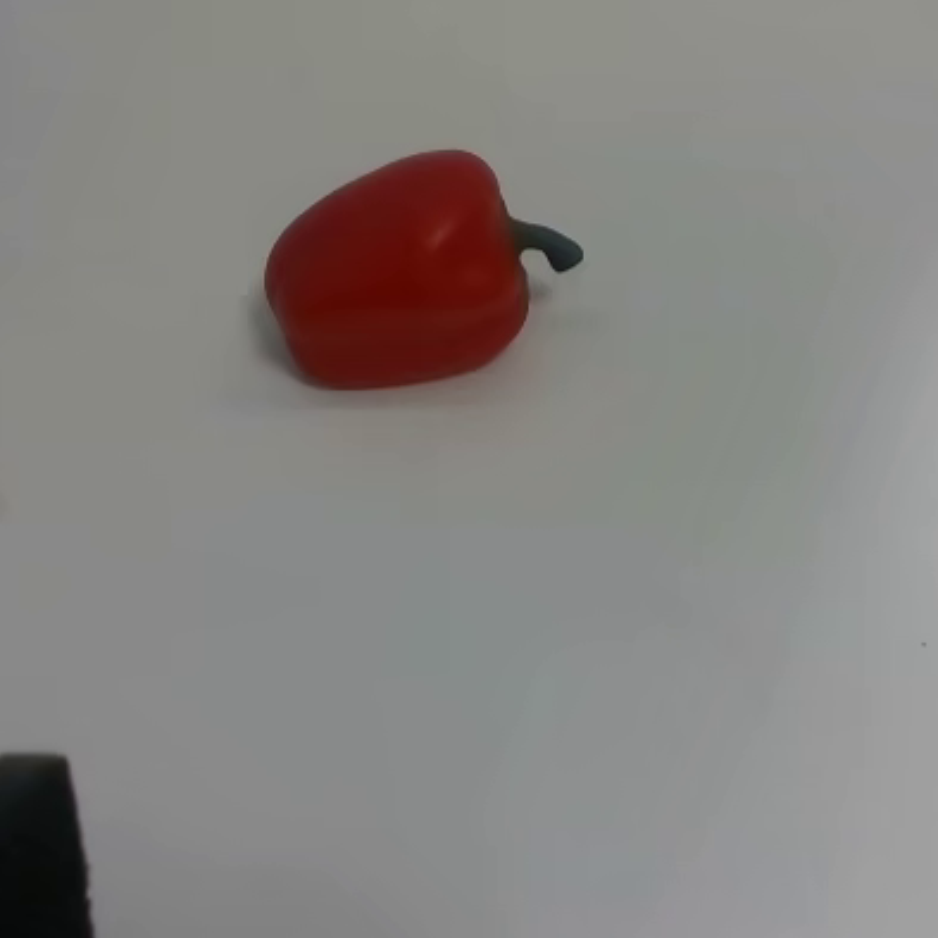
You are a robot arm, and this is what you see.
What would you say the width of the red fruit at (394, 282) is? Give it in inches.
3.6 inches
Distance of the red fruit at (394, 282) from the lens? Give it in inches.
18.1 inches
